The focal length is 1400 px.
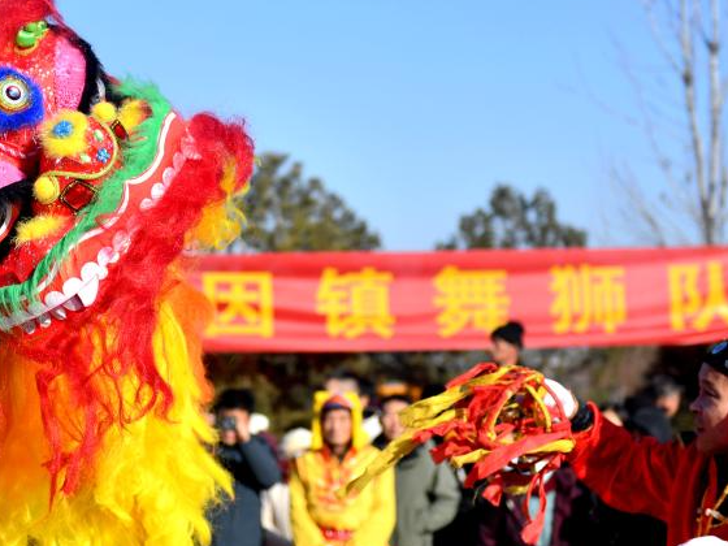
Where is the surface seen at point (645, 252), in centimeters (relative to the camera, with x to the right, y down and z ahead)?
(198, -14, 1003)

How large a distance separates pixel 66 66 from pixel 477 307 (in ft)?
22.6

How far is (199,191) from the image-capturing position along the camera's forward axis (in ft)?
10.3

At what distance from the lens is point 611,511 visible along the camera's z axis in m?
6.99

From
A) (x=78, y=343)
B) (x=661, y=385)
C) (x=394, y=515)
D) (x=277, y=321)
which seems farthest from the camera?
(x=277, y=321)

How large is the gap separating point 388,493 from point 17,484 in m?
3.68

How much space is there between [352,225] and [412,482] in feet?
46.1

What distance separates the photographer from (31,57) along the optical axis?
311 cm

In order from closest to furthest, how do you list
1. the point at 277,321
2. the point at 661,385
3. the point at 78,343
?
the point at 78,343
the point at 661,385
the point at 277,321

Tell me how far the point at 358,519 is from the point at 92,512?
333 centimetres

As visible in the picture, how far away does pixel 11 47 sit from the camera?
312 cm

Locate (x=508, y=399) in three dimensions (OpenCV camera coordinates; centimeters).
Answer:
(37, 32, 357)

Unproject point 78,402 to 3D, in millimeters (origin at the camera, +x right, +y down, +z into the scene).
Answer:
(-626, 284, 3027)

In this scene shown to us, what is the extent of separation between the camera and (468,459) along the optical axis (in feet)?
11.2

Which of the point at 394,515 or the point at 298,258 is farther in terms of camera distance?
the point at 298,258

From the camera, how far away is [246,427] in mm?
7012

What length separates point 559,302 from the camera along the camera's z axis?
9.98 m

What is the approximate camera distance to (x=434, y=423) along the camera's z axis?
347 cm

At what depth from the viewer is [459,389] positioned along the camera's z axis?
355 cm

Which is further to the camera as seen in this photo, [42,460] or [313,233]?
[313,233]

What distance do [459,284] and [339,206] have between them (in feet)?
35.9

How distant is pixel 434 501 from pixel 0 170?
14.5 ft
